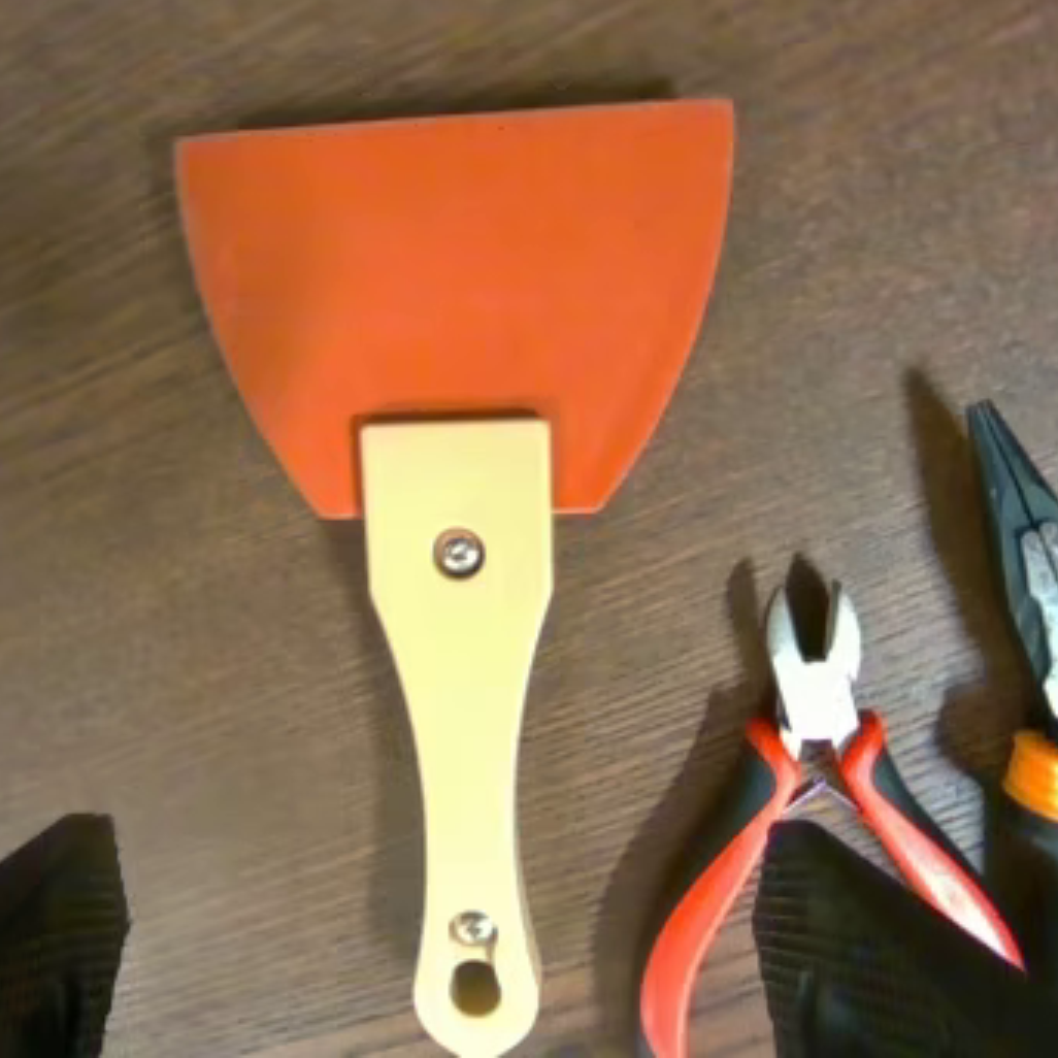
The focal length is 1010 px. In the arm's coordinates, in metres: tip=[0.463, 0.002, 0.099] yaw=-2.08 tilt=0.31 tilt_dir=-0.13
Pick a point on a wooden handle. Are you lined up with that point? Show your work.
Wooden handle: pixel (459, 471)
Spot straight below the gripper: (489, 615)
Error right in the image: about -0.006 m
Error up in the image: about 0.027 m
Image right, in the arm's axes = (cos(yaw), sin(yaw)) = (cos(-2.08), sin(-2.08)) = (-0.487, -0.873)
Image up, in the arm's axes = (-sin(yaw), cos(yaw)) = (0.873, -0.487)
Move = error right * image right + error up * image up = -0.006 * (-0.487, -0.873) + 0.027 * (0.873, -0.487) = (0.026, -0.008) m
Target = tip + move = (0.463, 0.002) + (0.026, -0.008) = (0.489, -0.006) m
Length of the move = sqrt(0.026^2 + (-0.008)^2) = 0.027 m
Lined up (within 0.02 m)? 0.027 >= 0.02, so no
